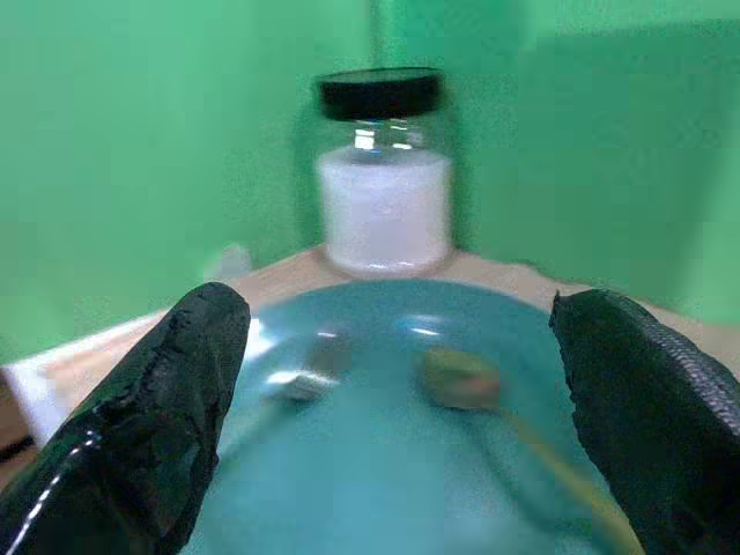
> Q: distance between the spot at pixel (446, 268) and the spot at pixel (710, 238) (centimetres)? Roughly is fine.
18 centimetres
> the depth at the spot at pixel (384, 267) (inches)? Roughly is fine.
The spot at pixel (384, 267) sits about 14 inches away.
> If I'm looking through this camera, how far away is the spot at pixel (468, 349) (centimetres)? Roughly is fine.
Estimated at 26 centimetres.
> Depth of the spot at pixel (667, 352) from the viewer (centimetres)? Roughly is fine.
The camera is 7 centimetres from the spot at pixel (667, 352).
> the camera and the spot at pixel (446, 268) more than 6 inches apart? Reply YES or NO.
YES
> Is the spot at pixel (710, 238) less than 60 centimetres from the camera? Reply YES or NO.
YES
